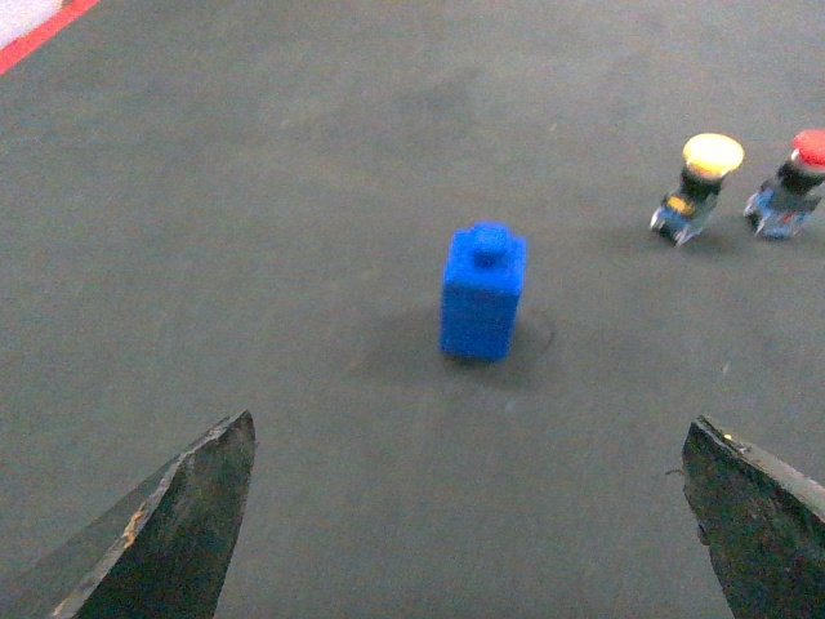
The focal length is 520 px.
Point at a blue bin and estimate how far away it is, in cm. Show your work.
Position in the image: (485, 267)
Edge pixels: (444, 283), (519, 296)
Size in pixels = sqrt((519 - 444)^2 + (296 - 283)^2) = 76 px
Physical size: about 4.3 cm
Distance = focal length * physical size / size in pixels = 520 * 4.3 / 76 = 29.4 cm
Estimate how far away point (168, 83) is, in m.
0.61
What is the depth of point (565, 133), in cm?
54.2
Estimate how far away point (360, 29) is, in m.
0.72
